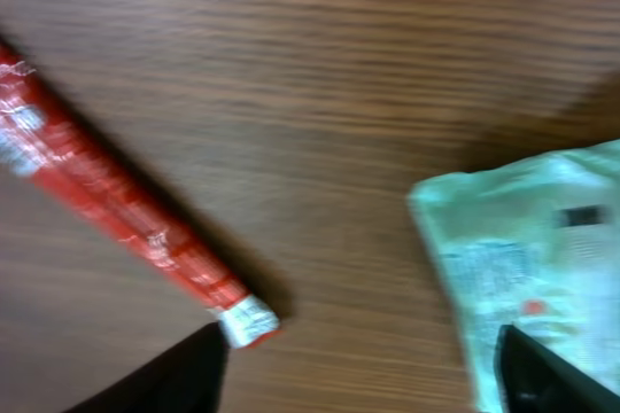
The pale teal packet at [575, 239] sits, compared with the red packet at [49, 153], to the right in the photo.
Vertical direction of the pale teal packet at [575, 239] from the red packet at [49, 153] in the frame: down
